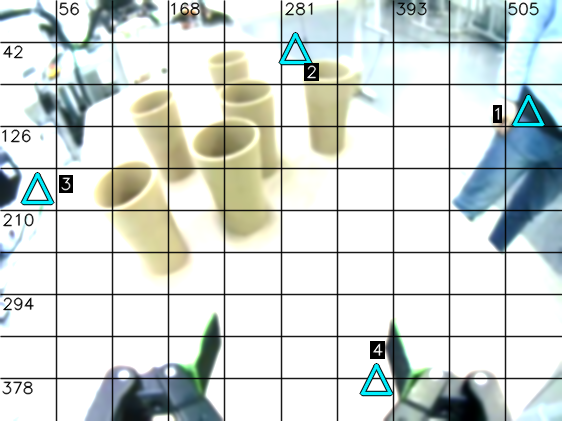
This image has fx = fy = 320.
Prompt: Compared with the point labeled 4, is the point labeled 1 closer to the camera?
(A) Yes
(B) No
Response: B

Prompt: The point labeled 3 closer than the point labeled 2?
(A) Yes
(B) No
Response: A

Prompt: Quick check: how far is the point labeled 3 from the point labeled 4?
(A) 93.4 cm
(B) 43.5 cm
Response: A

